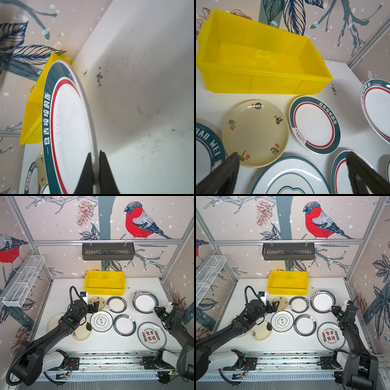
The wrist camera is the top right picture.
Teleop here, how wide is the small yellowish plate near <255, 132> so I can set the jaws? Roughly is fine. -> ~6 in
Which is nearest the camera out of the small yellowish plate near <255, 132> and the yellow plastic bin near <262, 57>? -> The small yellowish plate
